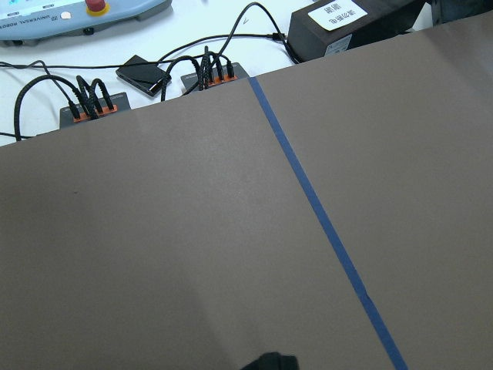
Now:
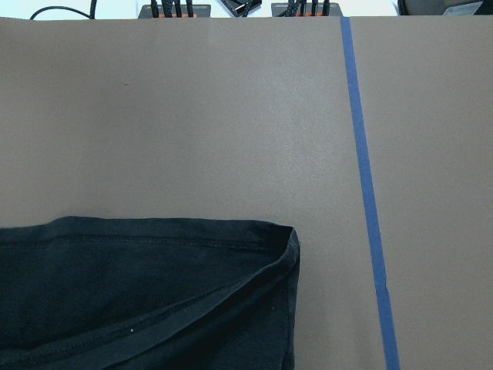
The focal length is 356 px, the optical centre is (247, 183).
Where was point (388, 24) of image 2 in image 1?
[288, 74]
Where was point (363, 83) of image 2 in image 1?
[287, 128]
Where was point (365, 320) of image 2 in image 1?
[361, 330]
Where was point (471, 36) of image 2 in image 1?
[355, 66]
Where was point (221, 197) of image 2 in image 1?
[201, 267]
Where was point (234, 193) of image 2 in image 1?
[211, 259]
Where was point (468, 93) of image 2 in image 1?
[370, 112]
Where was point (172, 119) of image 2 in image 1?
[131, 211]
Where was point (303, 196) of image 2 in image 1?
[272, 241]
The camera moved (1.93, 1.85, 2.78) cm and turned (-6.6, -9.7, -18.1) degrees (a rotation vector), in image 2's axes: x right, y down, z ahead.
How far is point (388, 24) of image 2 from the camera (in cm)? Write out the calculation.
In image 1: (288, 74)
Lens distortion: small
With the camera's turn undone = (288, 74) rotated by (6.6, 9.7, 18.1) degrees = (395, 52)
Parallax in y = 52 - 24 = 28 px
Pixels from centre = 52 - 183 = -131 px
Depth = (focal length * move down - pixels from centre * move ahead) / parallax = (356 * 1.85 - (-131) * 2.78) / 28 = (658.6 - (-364.18)) / 28 = 1022.78 / 28 = 36.5 cm
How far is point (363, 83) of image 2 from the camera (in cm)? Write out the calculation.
In image 1: (287, 128)
Lens distortion: small
With the camera's turn undone = (287, 128) rotated by (6.6, 9.7, 18.1) degrees = (374, 109)
Parallax in y = 109 - 83 = 26 px
Pixels from centre = 109 - 183 = -74 px
Depth = (focal length * move down - pixels from centre * move ahead) / parallax = (356 * 1.85 - (-74) * 2.78) / 26 = (658.6 - (-205.72)) / 26 = 864.32 / 26 = 33.2 cm
